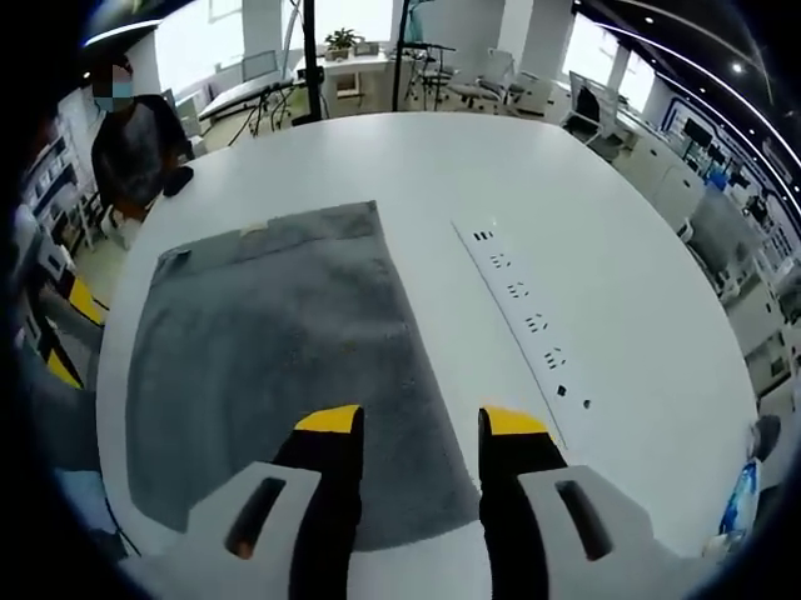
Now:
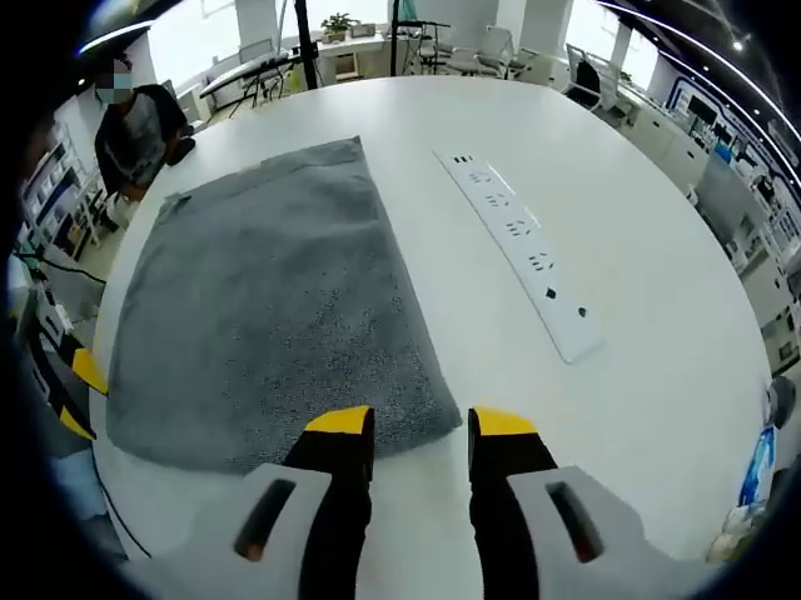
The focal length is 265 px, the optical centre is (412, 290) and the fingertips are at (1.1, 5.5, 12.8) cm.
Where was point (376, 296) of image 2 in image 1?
[405, 413]
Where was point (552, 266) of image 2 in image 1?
[564, 362]
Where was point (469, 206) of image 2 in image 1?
[491, 299]
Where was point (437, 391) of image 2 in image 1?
[459, 489]
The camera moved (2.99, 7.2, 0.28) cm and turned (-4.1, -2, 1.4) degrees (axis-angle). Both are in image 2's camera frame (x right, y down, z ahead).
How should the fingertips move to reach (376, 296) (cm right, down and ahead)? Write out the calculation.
Match in image 1: (405, 413)
Lens distortion: too large to triangulate
Estimated depth ≈ 19.7 cm
Right of the camera = (x - centre x) · depth / focal length = (376 - 412) · 19.7 / 265 = -2.7 cm
Down from the camera = (y - centre y) · depth / focal length = (296 - 290) · 19.7 / 265 = 0.4 cm
Offset = (right, down, depth) - fingertips = (-2.7, 0.4, 19.7) - (1.1, 5.5, 12.8) = (-3.8, -5.1, 6.9) cm
Between the fingers? no
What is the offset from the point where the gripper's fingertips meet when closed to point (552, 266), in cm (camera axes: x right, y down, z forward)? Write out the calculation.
Match in image 1: (564, 362)
Lens distortion: too large to triangulate
Estimated depth ≈ 21.6 cm
Right of the camera ≈ 12.7 cm
Down from the camera ≈ -2.1 cm
Offset = (right, down, depth) - fingertips = (12.7, -2.1, 21.6) - (1.1, 5.5, 12.8) = (11.6, -7.6, 8.8) cm
Between the fingers? no
